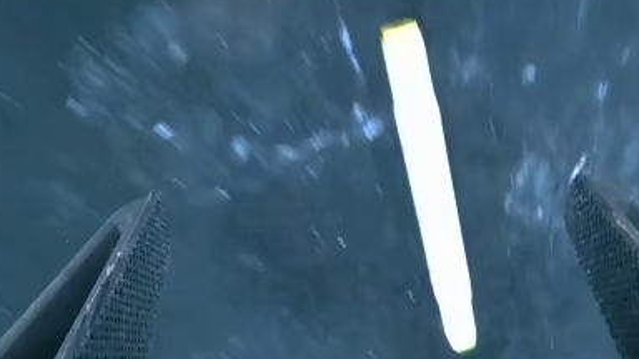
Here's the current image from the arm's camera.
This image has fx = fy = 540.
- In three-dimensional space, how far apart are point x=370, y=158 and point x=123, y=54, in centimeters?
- 9.8 centimeters
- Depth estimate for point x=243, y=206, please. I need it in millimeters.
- 214 millimeters
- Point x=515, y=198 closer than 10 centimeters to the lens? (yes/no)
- no
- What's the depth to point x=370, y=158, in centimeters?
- 21.8 centimeters
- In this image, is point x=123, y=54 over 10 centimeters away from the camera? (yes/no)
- yes
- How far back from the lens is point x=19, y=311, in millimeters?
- 210 millimeters
